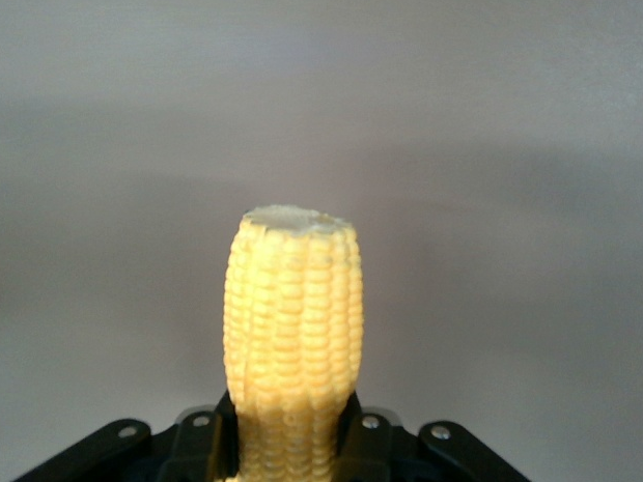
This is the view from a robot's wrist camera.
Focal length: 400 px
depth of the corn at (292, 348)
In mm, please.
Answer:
The camera sees the corn at (292, 348) at a depth of 112mm.
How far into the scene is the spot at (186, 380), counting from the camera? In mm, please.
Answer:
The camera sees the spot at (186, 380) at a depth of 285mm.
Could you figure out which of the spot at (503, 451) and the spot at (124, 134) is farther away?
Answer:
As for the spot at (503, 451) and the spot at (124, 134), the farther away is the spot at (503, 451).
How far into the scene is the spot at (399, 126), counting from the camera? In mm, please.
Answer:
Measured from the camera, the spot at (399, 126) is 216mm away.
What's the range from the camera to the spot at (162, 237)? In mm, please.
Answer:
Seen from the camera, the spot at (162, 237) lies at a depth of 250mm.
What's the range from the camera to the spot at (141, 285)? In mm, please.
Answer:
The camera sees the spot at (141, 285) at a depth of 262mm.
